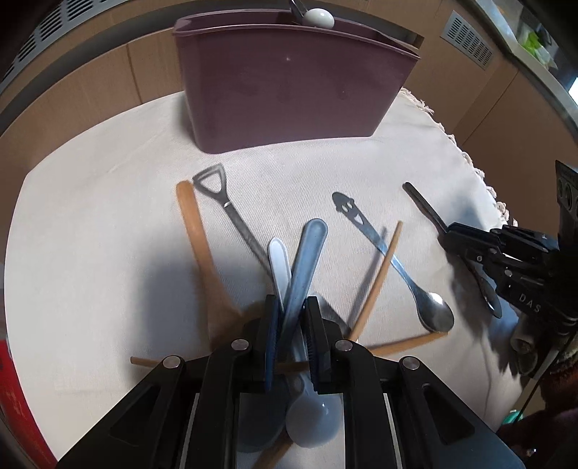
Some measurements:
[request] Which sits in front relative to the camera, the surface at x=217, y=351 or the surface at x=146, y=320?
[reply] The surface at x=217, y=351
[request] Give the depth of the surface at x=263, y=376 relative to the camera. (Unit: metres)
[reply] 0.067 metres
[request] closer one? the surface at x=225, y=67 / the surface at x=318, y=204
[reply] The surface at x=225, y=67
